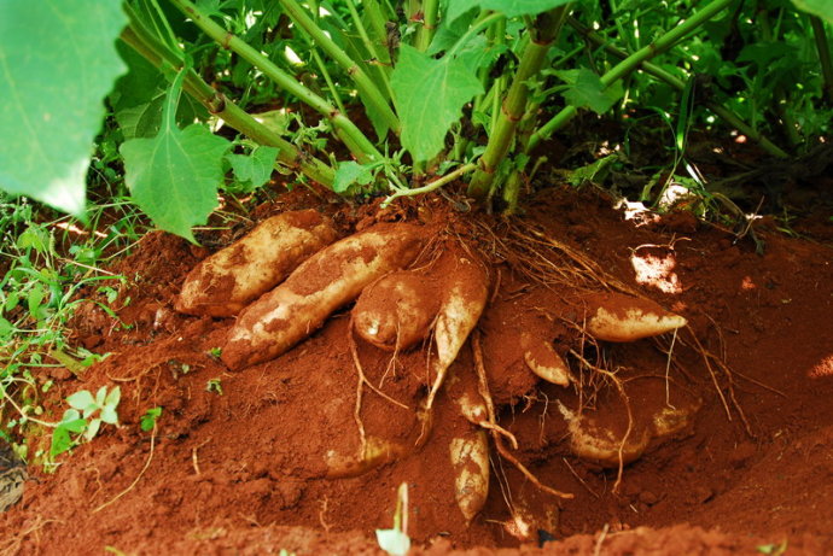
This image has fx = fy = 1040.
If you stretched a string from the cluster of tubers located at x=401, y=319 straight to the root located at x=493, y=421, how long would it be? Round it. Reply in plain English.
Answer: 0.12 metres or so.
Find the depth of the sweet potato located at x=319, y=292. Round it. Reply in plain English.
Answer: 0.94 metres, roughly.
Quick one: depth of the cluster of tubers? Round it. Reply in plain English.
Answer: The camera is 0.90 metres from the cluster of tubers.
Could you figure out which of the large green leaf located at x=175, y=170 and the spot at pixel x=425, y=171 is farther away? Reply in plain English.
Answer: The spot at pixel x=425, y=171 is further.
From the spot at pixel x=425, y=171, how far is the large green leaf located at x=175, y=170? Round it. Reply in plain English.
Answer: Roughly 0.25 metres in a straight line.
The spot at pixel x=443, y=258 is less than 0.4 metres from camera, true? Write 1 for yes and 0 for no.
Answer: 0
